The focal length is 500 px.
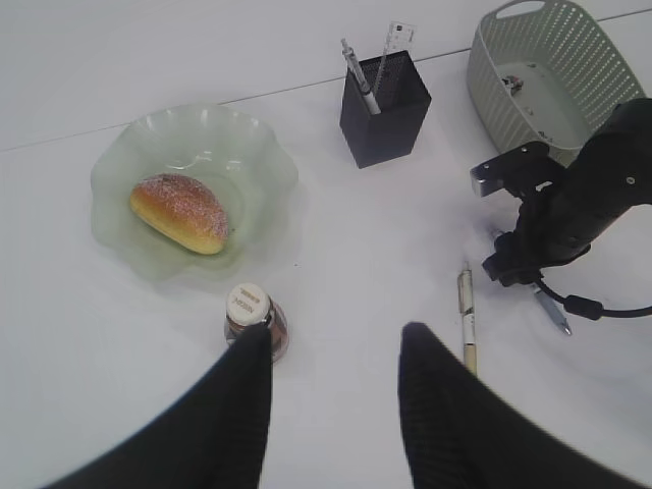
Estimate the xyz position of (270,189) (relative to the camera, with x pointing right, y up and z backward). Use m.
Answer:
(-0.064, 0.044, -0.575)

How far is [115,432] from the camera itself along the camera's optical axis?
1.600ft

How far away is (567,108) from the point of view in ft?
2.19

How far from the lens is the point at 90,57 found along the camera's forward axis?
670 mm

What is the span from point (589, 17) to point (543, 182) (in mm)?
312

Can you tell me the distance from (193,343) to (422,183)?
32.4 centimetres

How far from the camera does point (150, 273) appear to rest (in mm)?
500

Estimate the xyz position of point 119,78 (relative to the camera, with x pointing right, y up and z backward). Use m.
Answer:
(-0.269, 0.195, -0.658)

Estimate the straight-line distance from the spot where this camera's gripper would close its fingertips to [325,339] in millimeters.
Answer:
422

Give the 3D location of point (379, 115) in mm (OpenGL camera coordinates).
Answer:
(55, 118, -524)

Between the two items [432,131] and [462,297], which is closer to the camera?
[462,297]

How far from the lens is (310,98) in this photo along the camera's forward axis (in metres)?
0.66

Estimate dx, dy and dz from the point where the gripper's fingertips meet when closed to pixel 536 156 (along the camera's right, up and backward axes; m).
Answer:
(0.183, 0.095, -0.324)

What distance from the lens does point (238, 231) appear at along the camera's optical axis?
0.58 m

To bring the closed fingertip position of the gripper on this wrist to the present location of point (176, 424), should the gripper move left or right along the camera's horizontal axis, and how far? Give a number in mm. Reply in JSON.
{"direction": "left", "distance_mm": 25}

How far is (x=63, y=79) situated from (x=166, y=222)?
0.29m

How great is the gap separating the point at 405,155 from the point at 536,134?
154 millimetres

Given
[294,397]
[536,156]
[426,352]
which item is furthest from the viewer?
[294,397]

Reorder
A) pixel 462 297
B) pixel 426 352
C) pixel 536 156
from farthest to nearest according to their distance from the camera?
1. pixel 462 297
2. pixel 536 156
3. pixel 426 352

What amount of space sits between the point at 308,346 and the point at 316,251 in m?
0.11

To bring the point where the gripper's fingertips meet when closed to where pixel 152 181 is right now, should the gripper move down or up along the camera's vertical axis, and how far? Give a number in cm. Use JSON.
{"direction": "up", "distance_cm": 8.1}

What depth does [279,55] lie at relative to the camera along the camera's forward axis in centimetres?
68.8

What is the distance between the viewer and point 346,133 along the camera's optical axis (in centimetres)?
62.7

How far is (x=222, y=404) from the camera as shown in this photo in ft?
0.27

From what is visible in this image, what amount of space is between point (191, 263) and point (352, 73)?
0.27 meters

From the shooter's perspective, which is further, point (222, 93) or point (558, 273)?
point (222, 93)

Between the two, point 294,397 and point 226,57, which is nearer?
point 294,397
